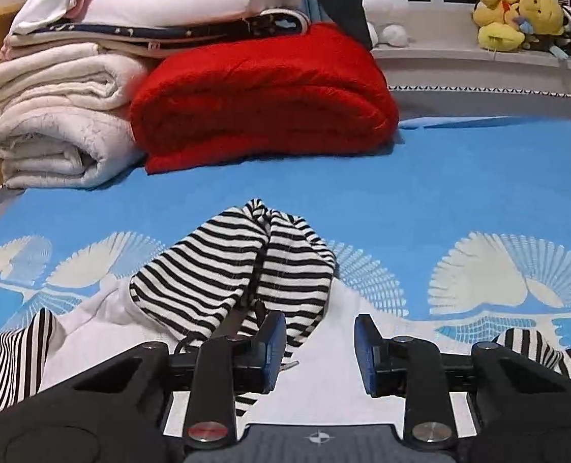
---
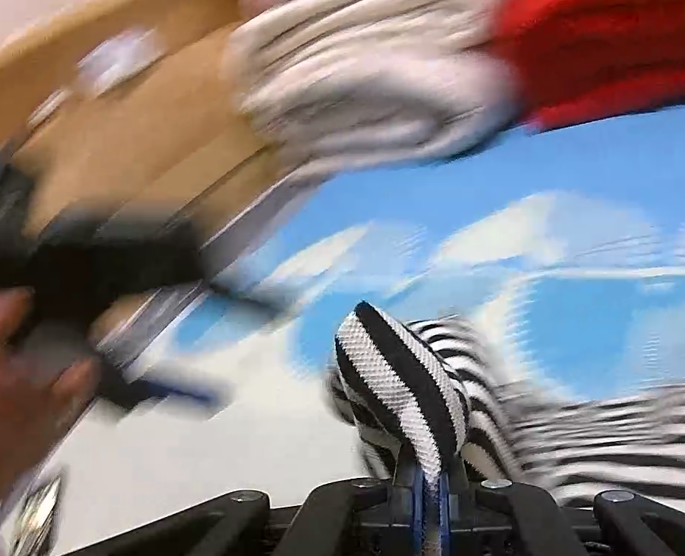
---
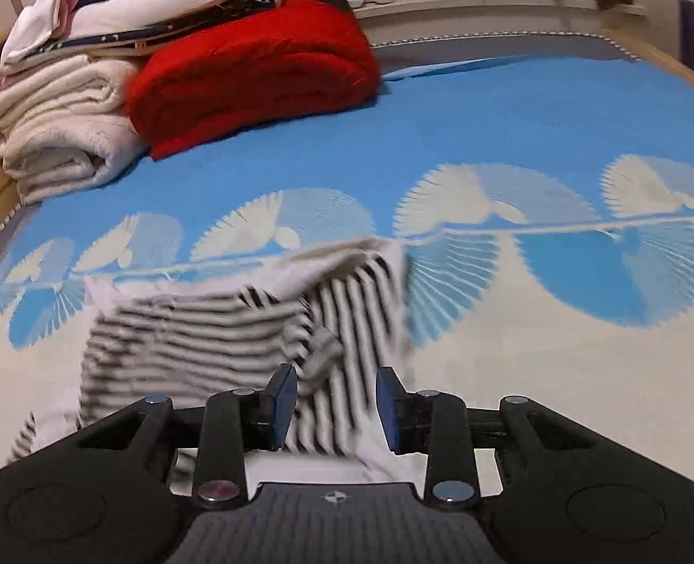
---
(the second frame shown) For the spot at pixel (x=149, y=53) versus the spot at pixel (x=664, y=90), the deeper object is the spot at pixel (x=149, y=53).
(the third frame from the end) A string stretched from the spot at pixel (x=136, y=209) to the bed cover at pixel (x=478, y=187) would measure 25.3 in.
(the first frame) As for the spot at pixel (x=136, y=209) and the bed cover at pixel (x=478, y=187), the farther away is the spot at pixel (x=136, y=209).
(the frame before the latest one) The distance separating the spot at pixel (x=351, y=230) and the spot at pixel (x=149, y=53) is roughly 25.0 in.
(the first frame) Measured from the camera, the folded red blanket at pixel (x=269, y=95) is 27.4 in away.
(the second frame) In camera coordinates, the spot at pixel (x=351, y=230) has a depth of 34.1 in.
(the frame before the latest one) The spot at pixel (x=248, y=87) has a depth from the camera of 47.9 in.
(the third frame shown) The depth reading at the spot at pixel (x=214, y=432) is 3.0 in.
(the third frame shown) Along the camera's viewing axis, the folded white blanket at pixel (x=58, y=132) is 30.4 in out.
